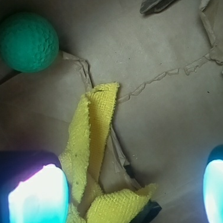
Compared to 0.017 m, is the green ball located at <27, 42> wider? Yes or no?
yes
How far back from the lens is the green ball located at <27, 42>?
11.5 cm
